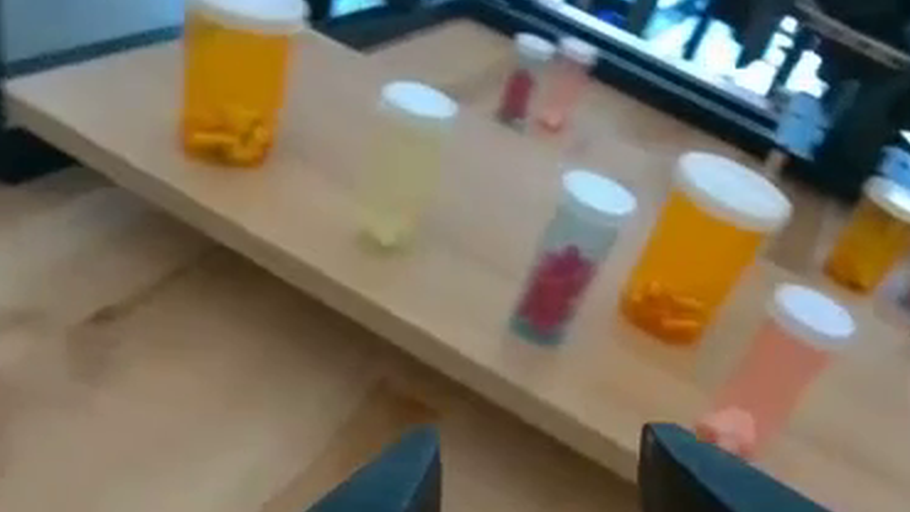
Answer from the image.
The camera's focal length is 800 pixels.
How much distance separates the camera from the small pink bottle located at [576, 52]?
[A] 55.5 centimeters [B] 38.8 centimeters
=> A
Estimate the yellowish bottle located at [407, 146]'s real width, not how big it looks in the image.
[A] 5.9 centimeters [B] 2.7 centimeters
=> B
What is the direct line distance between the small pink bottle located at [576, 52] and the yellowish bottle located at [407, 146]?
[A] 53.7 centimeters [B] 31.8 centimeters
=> B
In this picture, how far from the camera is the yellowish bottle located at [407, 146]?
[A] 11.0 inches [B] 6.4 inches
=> A
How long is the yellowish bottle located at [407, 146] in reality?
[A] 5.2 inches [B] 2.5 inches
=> B
